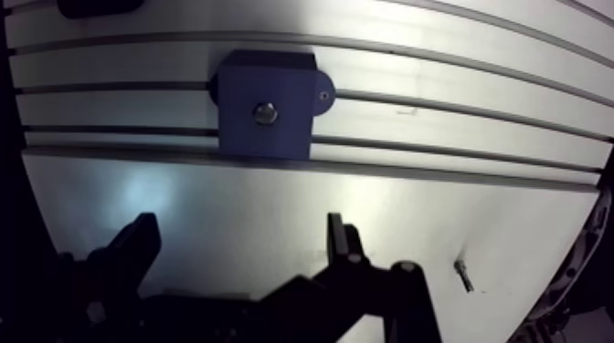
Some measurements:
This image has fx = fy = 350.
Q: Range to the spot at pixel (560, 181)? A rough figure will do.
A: From where the picture was taken, the spot at pixel (560, 181) is about 38 cm away.
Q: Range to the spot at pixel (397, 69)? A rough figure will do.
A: From where the picture was taken, the spot at pixel (397, 69) is about 31 cm away.
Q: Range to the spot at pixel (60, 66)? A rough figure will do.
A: From where the picture was taken, the spot at pixel (60, 66) is about 30 cm away.
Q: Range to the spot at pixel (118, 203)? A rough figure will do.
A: From where the picture was taken, the spot at pixel (118, 203) is about 38 cm away.
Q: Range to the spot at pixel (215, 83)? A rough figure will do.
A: From where the picture was taken, the spot at pixel (215, 83) is about 31 cm away.
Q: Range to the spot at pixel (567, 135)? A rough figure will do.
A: From where the picture was taken, the spot at pixel (567, 135) is about 34 cm away.
